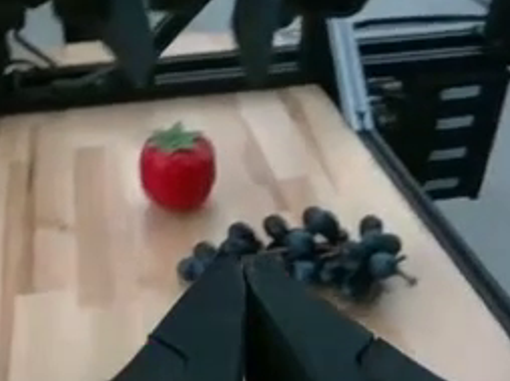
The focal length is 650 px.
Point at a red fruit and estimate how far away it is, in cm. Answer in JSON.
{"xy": [179, 159], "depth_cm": 50.8}
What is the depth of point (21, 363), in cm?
41.1
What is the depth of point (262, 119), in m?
0.67
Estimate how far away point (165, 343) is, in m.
0.07
